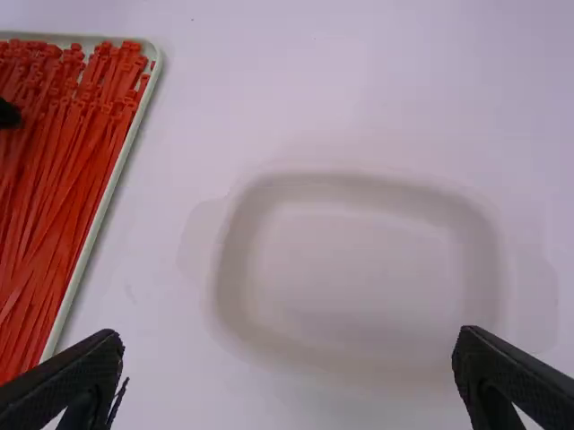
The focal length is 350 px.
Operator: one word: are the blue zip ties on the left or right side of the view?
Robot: Red
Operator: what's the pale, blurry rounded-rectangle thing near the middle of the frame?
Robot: It looks like an empty shallow dish or tray.
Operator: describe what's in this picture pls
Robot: A wrist-camera view of a white surface with a blurry empty pale dish in the middle, a light tray full of red zip ties at the left, and dark gripper fingers at the lower corners.
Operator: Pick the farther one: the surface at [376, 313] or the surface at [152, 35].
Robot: The surface at [152, 35]
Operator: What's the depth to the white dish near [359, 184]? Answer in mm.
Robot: 255mm
